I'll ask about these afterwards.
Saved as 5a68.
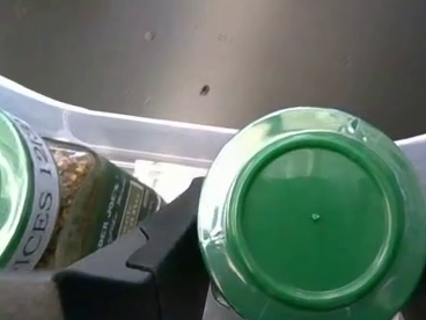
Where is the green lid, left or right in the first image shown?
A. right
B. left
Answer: A. right
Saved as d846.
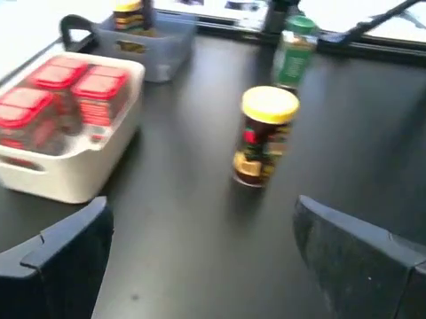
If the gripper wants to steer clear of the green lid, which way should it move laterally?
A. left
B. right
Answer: A. left
